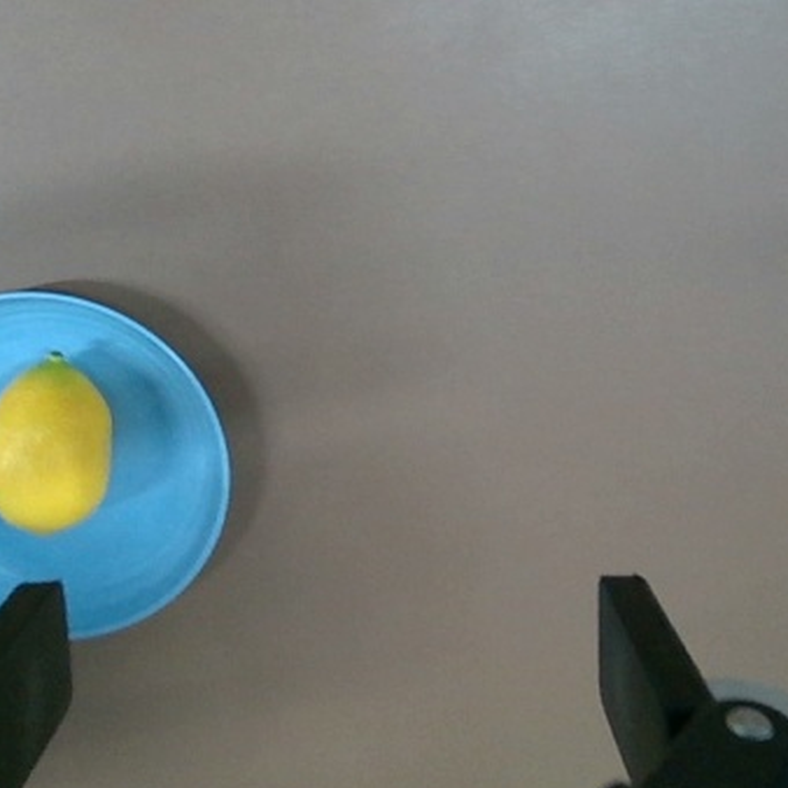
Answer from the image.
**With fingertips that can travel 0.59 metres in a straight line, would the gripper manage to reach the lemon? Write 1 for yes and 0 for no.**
1

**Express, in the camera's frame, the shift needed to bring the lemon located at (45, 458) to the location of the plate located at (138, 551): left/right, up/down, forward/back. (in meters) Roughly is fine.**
0.03 metres to the right, then 0.07 metres down, then 0.06 metres forward.

